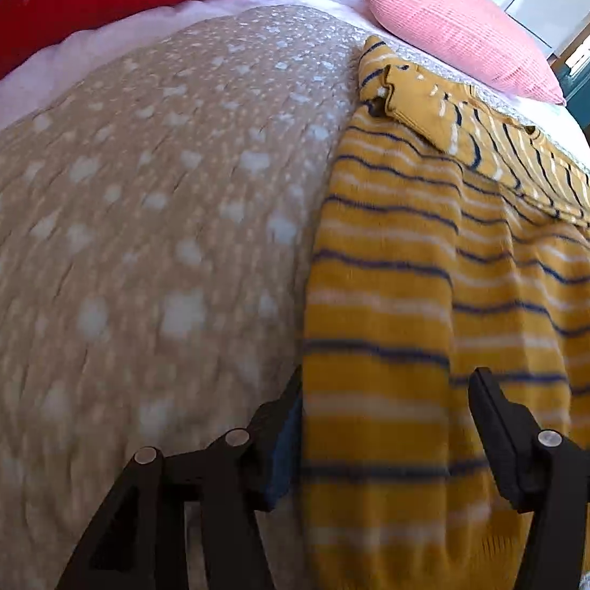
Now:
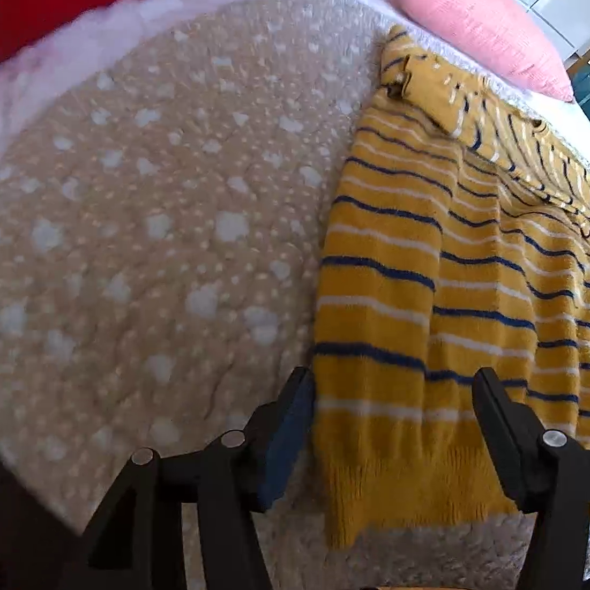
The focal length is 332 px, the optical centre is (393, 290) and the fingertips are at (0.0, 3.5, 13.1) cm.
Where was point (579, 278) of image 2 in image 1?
out of view
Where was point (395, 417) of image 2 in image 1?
[413, 536]
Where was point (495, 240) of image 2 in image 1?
[512, 280]
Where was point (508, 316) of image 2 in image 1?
[537, 374]
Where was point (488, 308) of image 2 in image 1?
[516, 369]
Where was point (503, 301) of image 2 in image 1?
[531, 356]
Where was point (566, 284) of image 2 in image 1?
out of view
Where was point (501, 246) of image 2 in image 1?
[520, 285]
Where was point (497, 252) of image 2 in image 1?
[516, 294]
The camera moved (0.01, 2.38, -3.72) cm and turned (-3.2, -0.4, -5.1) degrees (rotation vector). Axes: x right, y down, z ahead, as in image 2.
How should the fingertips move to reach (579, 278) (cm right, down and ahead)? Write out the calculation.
Same point in image 1: out of view, so can't triangulate
Depth ≈ 25.2 cm
Right of the camera ≈ 16.0 cm
Down from the camera ≈ -1.0 cm
Offset = (right, down, depth) - fingertips = (16.0, -1.0, 25.2) - (0.0, 3.5, 13.1) = (16.0, -4.5, 12.1) cm
Between the fingers? no
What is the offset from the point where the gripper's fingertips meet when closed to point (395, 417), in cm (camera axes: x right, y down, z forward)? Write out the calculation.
Same point in image 1: (413, 536)
Lens distortion: too large to triangulate
Depth ≈ 12.4 cm
Right of the camera ≈ 0.1 cm
Down from the camera ≈ 5.0 cm
Offset = (right, down, depth) - fingertips = (0.1, 5.0, 12.4) - (0.0, 3.5, 13.1) = (0.1, 1.5, -0.7) cm
Between the fingers? maybe
